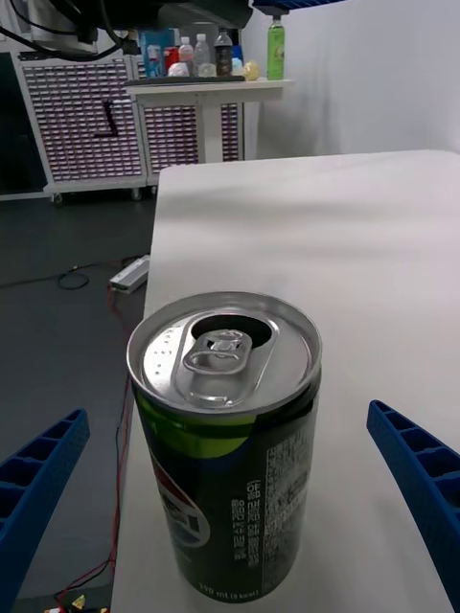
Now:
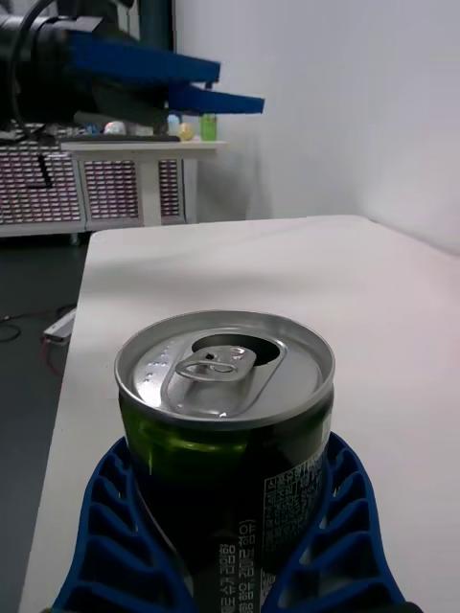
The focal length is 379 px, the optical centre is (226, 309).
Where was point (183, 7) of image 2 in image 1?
out of view
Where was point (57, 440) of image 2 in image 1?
hidden
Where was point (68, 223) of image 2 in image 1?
[130, 178]
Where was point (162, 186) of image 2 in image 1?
[223, 132]
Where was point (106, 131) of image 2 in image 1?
[169, 74]
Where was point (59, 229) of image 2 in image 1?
[121, 184]
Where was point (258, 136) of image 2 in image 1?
[328, 70]
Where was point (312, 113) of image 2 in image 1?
[396, 33]
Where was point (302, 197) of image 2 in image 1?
[376, 135]
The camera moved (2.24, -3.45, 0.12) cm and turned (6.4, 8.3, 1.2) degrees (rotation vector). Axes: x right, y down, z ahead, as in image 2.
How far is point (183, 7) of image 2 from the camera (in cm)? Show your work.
Same point in image 1: out of view, so can't triangulate
Depth by eye ≈ 259.1 cm
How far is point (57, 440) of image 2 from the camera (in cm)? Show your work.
Same point in image 1: hidden, so can't triangulate
Depth by eye ≈ 26.7 cm
